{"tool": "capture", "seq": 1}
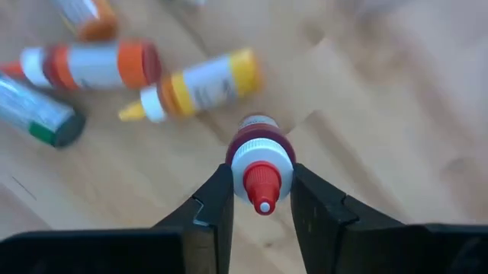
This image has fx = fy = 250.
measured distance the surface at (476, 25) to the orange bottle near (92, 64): 33cm.
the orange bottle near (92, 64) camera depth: 19cm.
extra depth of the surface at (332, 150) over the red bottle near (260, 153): 14cm.
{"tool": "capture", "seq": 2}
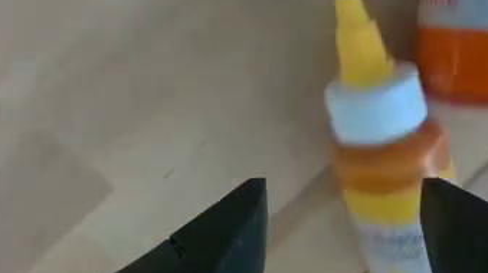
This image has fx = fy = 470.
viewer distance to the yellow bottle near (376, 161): 13cm.
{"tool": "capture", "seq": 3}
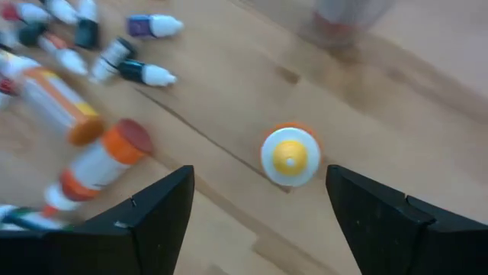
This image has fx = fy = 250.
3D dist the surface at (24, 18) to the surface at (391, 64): 33cm.
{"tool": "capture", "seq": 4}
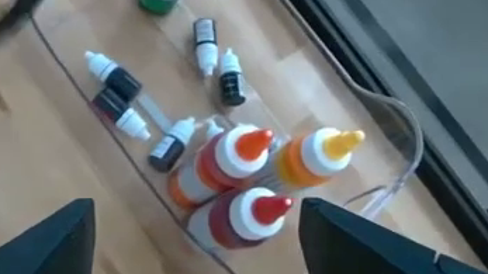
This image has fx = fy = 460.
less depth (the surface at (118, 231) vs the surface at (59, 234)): The surface at (59, 234).
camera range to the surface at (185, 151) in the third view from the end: 15cm.
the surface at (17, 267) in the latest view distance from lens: 6cm.
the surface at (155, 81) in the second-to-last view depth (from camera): 21cm.
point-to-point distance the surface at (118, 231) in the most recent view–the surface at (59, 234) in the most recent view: 25cm.
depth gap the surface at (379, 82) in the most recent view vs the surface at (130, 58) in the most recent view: 9cm.
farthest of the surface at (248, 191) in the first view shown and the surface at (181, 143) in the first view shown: The surface at (181, 143) in the first view shown.
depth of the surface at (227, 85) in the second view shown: 15cm.
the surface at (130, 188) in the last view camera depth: 33cm.
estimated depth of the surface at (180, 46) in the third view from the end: 14cm.
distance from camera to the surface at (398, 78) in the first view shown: 23cm.
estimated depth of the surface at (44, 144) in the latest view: 31cm.
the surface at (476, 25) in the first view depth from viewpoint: 22cm.
